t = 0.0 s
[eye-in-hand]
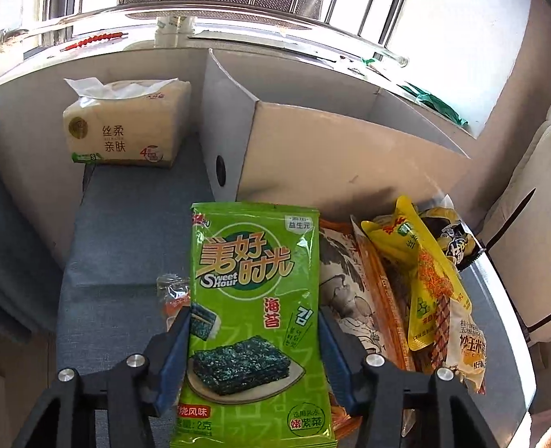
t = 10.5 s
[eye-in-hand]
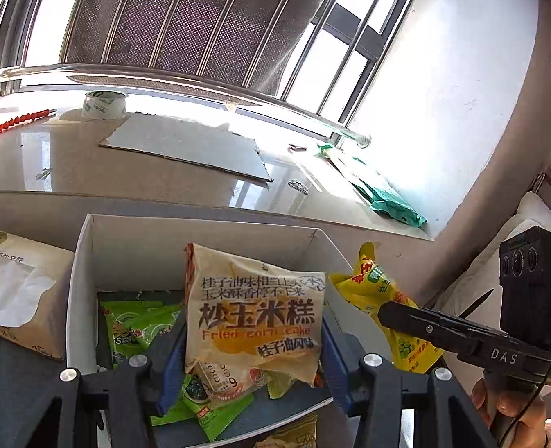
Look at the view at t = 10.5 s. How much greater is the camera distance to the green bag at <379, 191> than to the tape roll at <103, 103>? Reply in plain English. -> Relative to the camera, the green bag at <379, 191> is deeper than the tape roll at <103, 103> by 21.5 centimeters.
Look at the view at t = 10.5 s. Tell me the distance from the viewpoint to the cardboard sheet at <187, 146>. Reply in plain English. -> From where the picture was taken, the cardboard sheet at <187, 146> is about 38.6 centimeters away.
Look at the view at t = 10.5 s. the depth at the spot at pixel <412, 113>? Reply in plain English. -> The distance between the camera and the spot at pixel <412, 113> comes out to 68.8 centimeters.
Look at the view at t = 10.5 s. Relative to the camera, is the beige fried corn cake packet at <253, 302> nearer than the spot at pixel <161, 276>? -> Yes.
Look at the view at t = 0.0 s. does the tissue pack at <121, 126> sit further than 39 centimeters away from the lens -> No.
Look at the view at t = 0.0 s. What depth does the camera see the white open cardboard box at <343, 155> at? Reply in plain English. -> Looking through the camera, the white open cardboard box at <343, 155> is about 17.7 centimeters away.
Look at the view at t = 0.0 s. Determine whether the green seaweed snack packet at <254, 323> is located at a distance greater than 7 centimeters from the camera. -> Yes.
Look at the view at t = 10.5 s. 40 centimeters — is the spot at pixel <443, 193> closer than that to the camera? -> No.
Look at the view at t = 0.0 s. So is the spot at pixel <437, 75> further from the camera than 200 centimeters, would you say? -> No.
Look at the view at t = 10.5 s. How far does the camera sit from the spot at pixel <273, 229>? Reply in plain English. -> The image puts the spot at pixel <273, 229> at a depth of 30.5 centimeters.
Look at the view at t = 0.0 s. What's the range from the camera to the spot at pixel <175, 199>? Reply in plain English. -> The image puts the spot at pixel <175, 199> at a depth of 22.5 centimeters.
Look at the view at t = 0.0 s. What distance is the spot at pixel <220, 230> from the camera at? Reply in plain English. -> The camera depth at the spot at pixel <220, 230> is 12.6 centimeters.
